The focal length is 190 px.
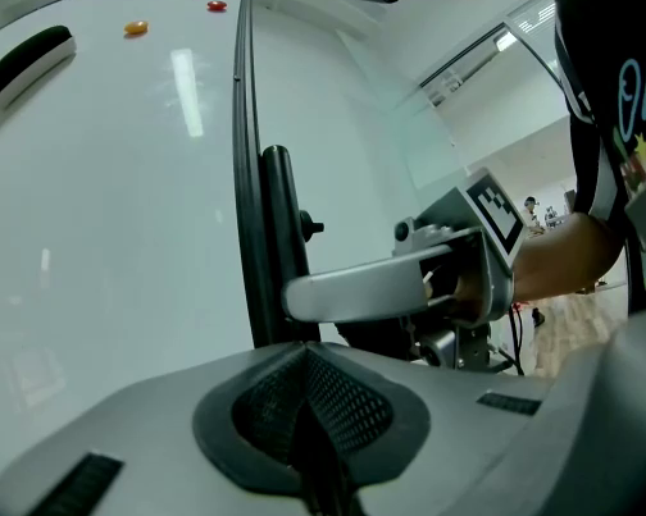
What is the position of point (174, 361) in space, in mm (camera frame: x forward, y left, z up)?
(380, 367, -270)

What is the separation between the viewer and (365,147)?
37.74 inches

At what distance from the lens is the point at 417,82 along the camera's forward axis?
1.080 meters

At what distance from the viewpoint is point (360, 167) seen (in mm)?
895

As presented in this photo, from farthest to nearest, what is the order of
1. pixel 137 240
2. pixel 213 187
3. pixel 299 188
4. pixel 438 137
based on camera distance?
pixel 438 137
pixel 299 188
pixel 213 187
pixel 137 240

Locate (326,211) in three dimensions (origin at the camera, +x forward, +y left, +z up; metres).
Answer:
(0.727, -0.013, 0.177)

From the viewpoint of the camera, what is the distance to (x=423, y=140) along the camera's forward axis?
3.375 ft

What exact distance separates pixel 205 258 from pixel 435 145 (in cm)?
135.5

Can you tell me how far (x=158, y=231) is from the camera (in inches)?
16.23

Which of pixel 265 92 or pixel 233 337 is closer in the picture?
pixel 233 337

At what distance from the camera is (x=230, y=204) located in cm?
53.5

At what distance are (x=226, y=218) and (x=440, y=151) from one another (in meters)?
1.249

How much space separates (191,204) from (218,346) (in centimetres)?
40.5

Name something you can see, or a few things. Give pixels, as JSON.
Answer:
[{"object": "orange magnet", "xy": [133, 30]}, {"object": "red magnet", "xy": [215, 8]}, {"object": "black eraser", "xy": [30, 59]}]

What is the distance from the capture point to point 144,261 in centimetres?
38.2

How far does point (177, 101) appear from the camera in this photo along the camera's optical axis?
1.550 ft

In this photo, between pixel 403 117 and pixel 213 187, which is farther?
pixel 403 117

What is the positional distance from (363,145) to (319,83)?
18.82 inches
